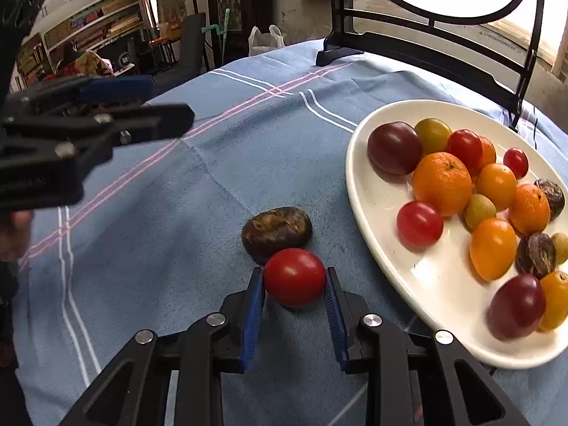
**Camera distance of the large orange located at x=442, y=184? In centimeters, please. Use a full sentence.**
Relative to the camera, the large orange located at x=442, y=184 sits at a depth of 13 cm.

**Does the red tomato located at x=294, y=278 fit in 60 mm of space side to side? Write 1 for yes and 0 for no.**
1

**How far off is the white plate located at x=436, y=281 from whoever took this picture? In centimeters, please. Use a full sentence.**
The white plate located at x=436, y=281 appears at a camera distance of 12 cm.

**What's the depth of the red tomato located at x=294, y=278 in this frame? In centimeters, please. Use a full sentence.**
The red tomato located at x=294, y=278 appears at a camera distance of 11 cm.

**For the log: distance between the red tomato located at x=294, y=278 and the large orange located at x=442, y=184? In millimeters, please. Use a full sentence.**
Going straight from the red tomato located at x=294, y=278 to the large orange located at x=442, y=184 covers 107 mm.

